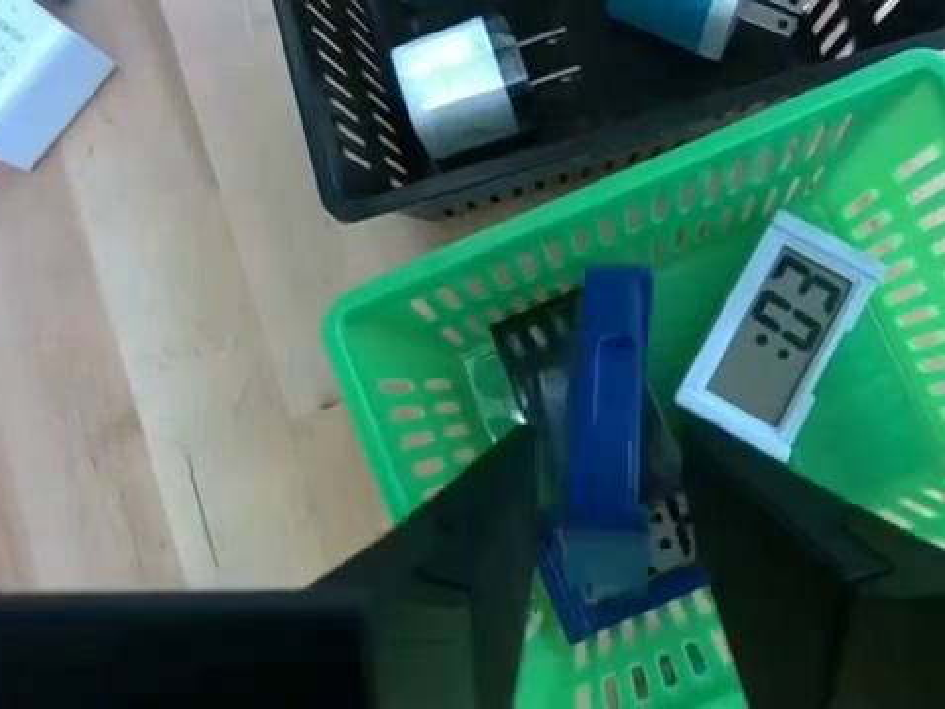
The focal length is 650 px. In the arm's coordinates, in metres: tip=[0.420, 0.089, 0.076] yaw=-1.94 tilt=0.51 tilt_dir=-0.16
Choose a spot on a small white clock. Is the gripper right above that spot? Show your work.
Small white clock: at (798, 298)
Going straight down, the gripper lands at: (634, 451)
Offset right in the image ~ 0.046 m
Offset up in the image ~ 0.041 m
Image right, in the arm's axes = (cos(yaw), sin(yaw)) = (cos(-1.94), sin(-1.94)) = (-0.361, -0.933)
Image up, in the arm's axes = (-sin(yaw), cos(yaw)) = (0.933, -0.361)
Move = offset right * image right + offset up * image up = 0.046 * (-0.361, -0.933) + 0.041 * (0.933, -0.361) = (0.022, -0.058) m
New position = tip + move = (0.420, 0.089) + (0.022, -0.058) = (0.442, 0.031) m
Distance to move = sqrt(0.022**2 + (-0.058)**2) = 0.062 m
Lined up (within 0.02 m)? 0.062 >= 0.02, so no
